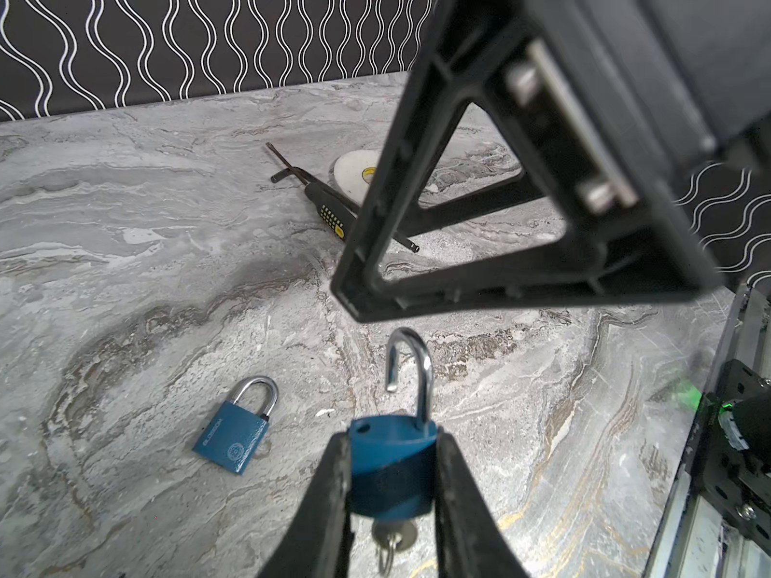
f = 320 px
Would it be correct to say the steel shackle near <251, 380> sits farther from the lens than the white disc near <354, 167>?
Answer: no
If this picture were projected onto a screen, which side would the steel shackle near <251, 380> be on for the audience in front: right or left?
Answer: left
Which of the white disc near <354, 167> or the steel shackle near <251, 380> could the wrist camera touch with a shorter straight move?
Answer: the steel shackle
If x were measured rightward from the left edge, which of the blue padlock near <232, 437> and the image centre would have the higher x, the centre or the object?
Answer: the centre
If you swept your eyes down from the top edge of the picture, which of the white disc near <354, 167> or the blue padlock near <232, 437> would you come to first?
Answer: the white disc
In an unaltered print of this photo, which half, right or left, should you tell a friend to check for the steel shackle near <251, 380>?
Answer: left
